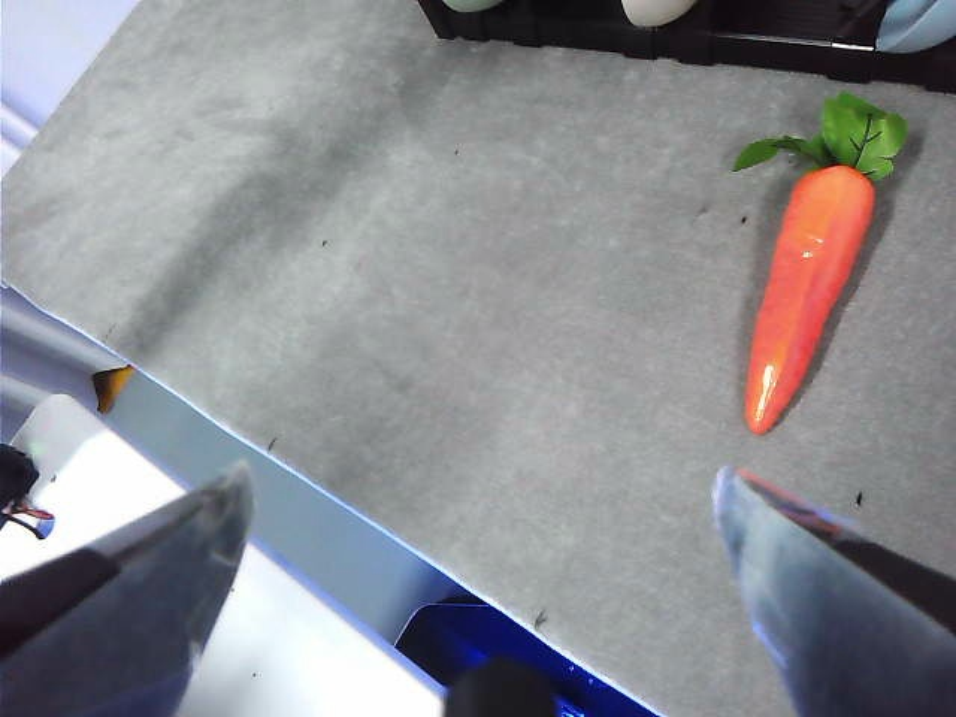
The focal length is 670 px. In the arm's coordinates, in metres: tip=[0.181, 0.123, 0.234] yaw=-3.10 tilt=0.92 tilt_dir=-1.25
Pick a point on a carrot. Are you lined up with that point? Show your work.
Carrot: at (805, 292)
Spot straight below the gripper: (648, 628)
Gap right in the image ≈ 0.097 m
Gap up in the image ≈ 0.144 m
Image right, in the arm's axes = (cos(yaw), sin(yaw)) = (cos(-3.10), sin(-3.10)) = (-0.999, -0.042)
Image up, in the arm's axes = (-sin(yaw), cos(yaw)) = (0.042, -0.999)
Move = gap right × image right + gap up × image up = 0.097 × (-0.999, -0.042) + 0.144 × (0.042, -0.999) = (-0.091, -0.148) m
Goal = tip + move = (0.181, 0.123) + (-0.091, -0.148) = (0.090, -0.025) m
Length of the move = √((-0.091)² + (-0.148)²) = 0.174 m
Lined up (within 0.02 m)? 0.174 ≥ 0.02, so no
